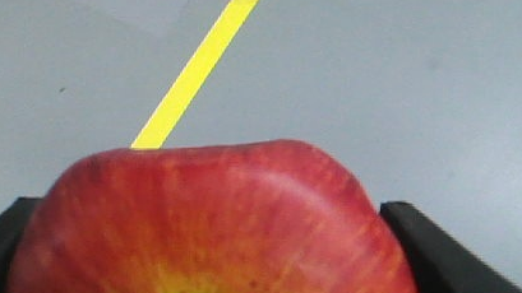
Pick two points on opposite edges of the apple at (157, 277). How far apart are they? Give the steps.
Actual size ≈ 6.2 cm
Opposite edges: (8, 277), (411, 277)
Size in pixels = 411 − 8 = 403 px
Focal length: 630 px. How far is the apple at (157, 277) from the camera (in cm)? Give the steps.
Distance from the camera = focal length × actual size / size in pixels = 630 × 6.2 / 403 = 9.7 cm
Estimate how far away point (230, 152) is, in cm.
10.0
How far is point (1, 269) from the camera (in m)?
0.094
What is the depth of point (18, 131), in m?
1.324
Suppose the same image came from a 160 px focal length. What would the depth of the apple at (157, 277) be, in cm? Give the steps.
Distance from the camera = focal length × actual size / size in pixels = 160 × 6.2 / 403 = 2.5 cm
